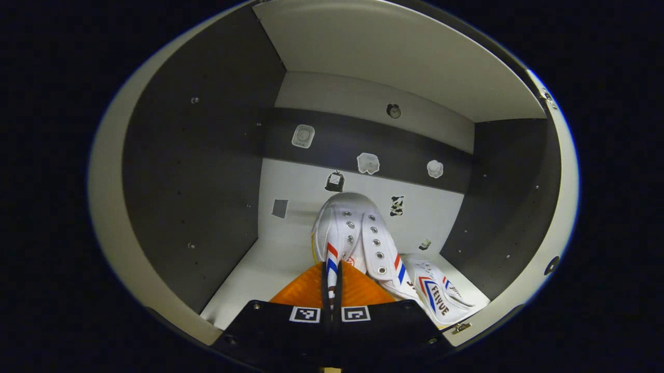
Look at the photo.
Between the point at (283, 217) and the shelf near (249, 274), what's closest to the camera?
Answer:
The shelf near (249, 274)
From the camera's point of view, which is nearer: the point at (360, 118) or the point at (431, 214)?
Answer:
The point at (360, 118)
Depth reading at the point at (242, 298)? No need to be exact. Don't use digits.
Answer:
Sixteen centimetres
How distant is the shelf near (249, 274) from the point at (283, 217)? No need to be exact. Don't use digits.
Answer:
Fourteen centimetres
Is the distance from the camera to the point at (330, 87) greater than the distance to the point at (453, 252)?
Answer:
No
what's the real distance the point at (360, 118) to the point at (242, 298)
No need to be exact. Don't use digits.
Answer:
Thirty-eight centimetres
